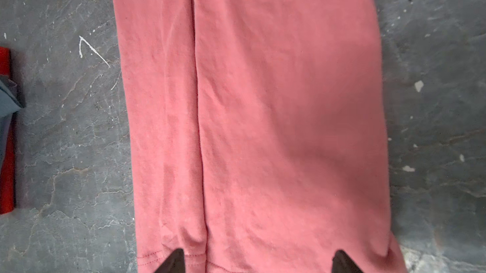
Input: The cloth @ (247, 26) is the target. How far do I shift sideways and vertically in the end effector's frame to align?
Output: 0.3 in to the left; 3.1 in up.
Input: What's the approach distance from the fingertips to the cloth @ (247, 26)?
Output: 4.8 in.
